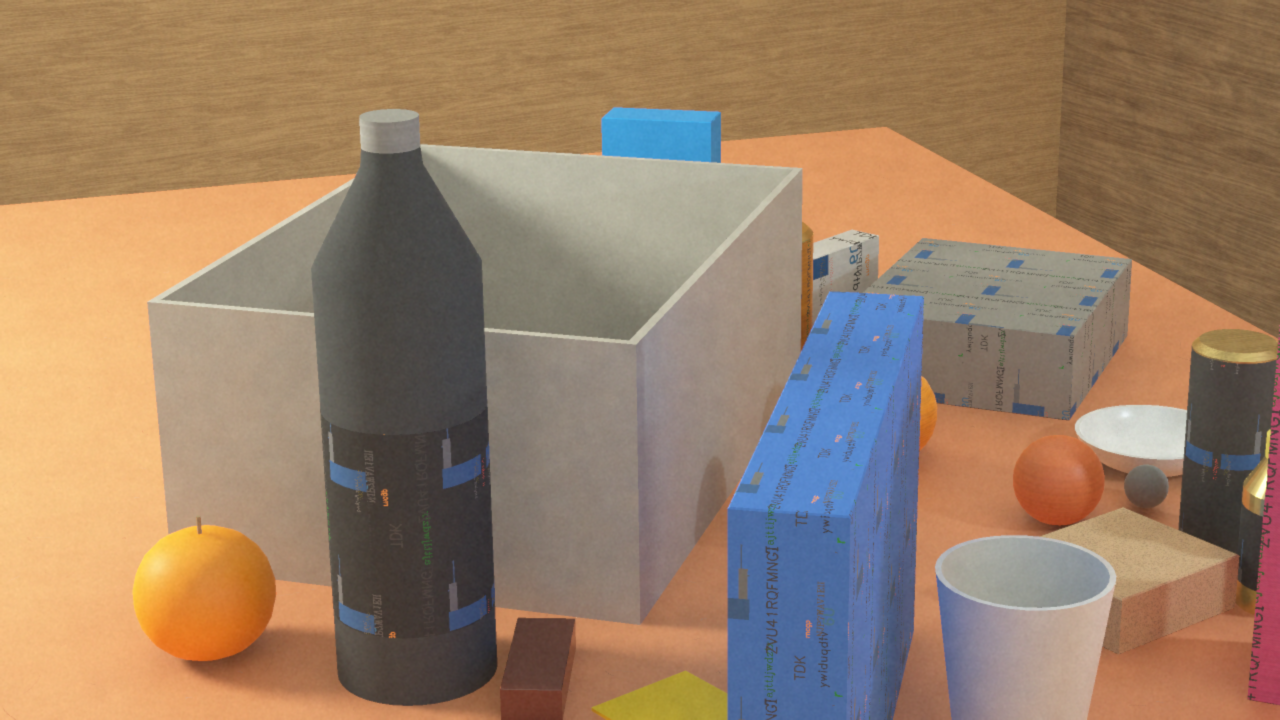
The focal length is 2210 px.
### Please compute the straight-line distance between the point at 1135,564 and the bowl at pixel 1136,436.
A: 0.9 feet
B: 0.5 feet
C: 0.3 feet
A: 0.9 feet

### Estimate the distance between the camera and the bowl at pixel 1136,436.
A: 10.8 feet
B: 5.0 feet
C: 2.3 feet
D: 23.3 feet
B: 5.0 feet

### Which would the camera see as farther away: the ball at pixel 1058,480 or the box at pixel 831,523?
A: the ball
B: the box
A: the ball

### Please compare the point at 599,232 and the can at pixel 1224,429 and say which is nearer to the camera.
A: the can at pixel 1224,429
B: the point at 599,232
A: the can at pixel 1224,429

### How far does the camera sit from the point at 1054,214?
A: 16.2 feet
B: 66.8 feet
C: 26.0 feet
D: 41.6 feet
A: 16.2 feet

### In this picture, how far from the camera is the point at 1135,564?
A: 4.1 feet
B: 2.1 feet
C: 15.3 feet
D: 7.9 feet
A: 4.1 feet

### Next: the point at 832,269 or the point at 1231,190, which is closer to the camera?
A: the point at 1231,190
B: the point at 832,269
B: the point at 832,269

